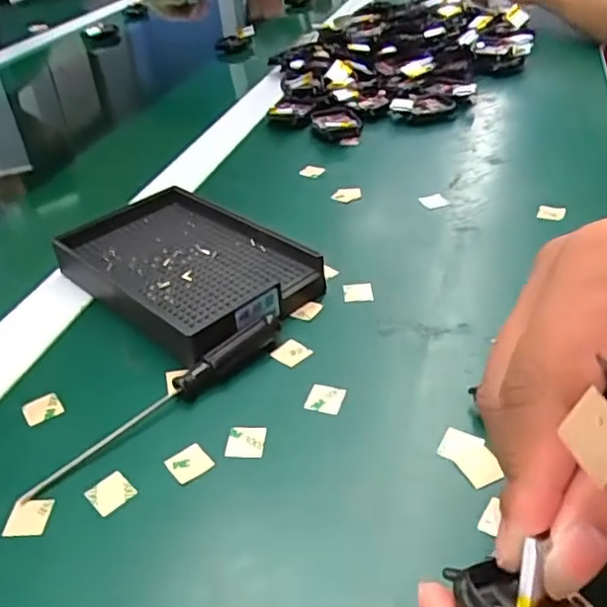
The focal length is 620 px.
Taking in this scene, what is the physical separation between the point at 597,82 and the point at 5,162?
796mm

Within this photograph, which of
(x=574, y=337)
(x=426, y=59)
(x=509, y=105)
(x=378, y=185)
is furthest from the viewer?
(x=426, y=59)

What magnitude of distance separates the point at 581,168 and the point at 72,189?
976mm

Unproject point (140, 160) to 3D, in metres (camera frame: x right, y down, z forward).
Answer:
(-0.273, -0.240, 1.047)

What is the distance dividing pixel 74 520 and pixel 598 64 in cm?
61.7

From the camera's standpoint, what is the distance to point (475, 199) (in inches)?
16.32

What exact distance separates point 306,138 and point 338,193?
10.8 cm

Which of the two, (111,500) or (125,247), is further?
(125,247)

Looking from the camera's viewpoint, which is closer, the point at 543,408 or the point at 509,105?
the point at 543,408

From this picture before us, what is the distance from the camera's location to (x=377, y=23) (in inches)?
25.60

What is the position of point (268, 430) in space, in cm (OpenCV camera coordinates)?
(-1.5, 5.4, 26.4)

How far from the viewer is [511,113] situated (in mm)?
537

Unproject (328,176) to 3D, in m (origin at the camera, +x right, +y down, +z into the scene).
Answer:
(0.019, -0.093, 0.458)

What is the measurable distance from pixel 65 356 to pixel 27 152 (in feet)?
2.38

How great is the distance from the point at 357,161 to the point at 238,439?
0.918 feet

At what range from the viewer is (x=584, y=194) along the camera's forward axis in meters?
0.42

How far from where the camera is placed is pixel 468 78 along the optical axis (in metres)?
0.60

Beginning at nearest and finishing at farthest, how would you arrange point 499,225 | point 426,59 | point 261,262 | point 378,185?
point 261,262 < point 499,225 < point 378,185 < point 426,59

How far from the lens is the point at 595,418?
0.419ft

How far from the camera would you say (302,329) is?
12.37 inches

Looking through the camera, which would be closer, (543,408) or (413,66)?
(543,408)

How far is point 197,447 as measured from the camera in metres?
0.26

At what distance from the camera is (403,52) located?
0.62m
